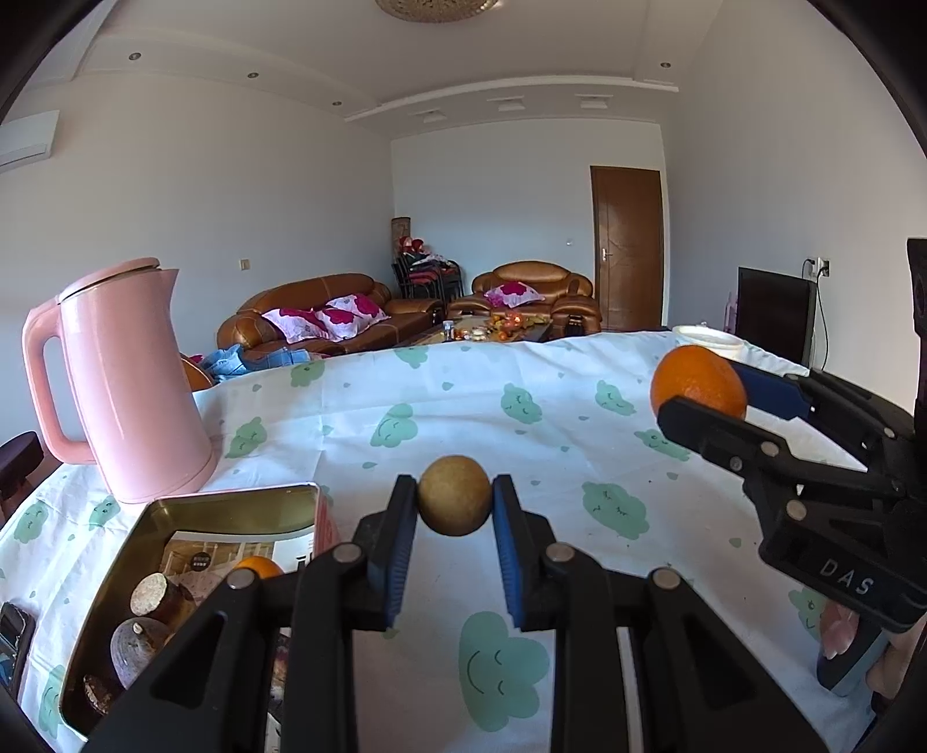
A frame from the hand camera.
The open tin at <232, 504> is the goal; which way does the small brown fruit at <455, 503> move relative to the camera: farther or closer?
farther
Left or right: which way does the open tin at <232, 504> travel to reach the small brown fruit at <455, 503> in this shot?
right
Is the width of the small brown fruit at <455, 503> too great for fingers that open to 1.2 centimetres? Answer yes or no.
Yes
